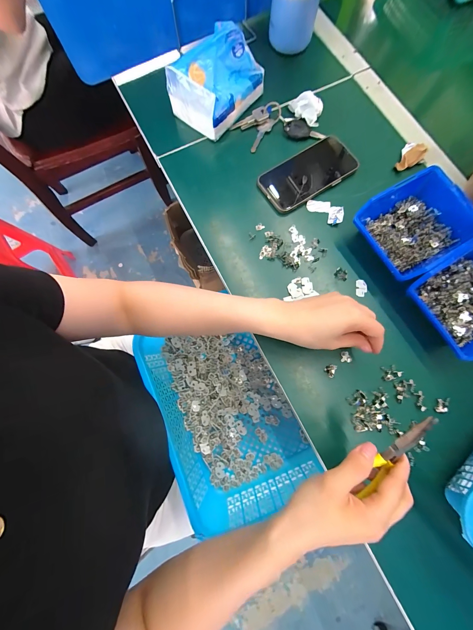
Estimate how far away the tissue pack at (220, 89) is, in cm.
40.1
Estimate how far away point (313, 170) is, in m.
0.40
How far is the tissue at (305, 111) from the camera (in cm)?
42.3
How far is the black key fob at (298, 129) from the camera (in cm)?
42.8
